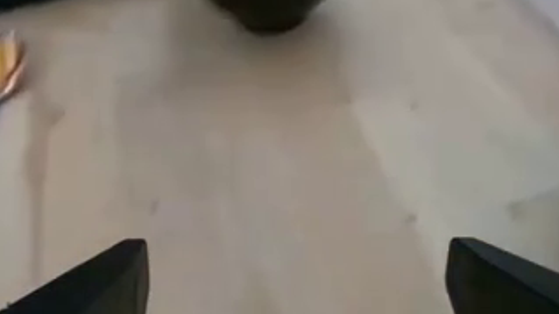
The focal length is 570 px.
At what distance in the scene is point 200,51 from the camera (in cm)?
40.0

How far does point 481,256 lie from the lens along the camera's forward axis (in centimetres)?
9.7

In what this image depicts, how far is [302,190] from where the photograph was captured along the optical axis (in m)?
0.307

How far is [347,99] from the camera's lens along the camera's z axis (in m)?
0.354

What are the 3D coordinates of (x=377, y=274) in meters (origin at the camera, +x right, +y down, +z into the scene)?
(0.045, 0.055, 0.268)

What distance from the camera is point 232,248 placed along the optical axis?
0.932 feet

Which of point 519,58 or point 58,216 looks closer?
point 58,216

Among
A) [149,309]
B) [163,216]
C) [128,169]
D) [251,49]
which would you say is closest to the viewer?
[149,309]

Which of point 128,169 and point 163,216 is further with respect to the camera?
point 128,169

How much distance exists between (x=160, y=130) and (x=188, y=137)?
0.020m

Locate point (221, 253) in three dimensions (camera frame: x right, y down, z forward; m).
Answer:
(-0.029, 0.048, 0.283)

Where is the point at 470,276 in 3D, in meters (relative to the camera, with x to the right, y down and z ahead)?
(0.033, 0.020, 0.099)

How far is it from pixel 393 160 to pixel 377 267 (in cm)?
7.0

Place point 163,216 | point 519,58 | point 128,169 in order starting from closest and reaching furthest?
1. point 163,216
2. point 128,169
3. point 519,58

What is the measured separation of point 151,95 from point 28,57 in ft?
0.385

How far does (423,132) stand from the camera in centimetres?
33.0

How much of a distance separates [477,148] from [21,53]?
31.1cm

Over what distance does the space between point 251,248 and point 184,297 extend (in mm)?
41

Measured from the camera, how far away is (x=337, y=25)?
409 millimetres

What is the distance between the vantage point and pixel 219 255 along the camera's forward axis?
0.282 metres

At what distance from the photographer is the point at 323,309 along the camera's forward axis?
0.258 m

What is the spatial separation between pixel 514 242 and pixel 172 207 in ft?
0.565

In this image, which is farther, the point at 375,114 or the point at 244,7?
the point at 244,7
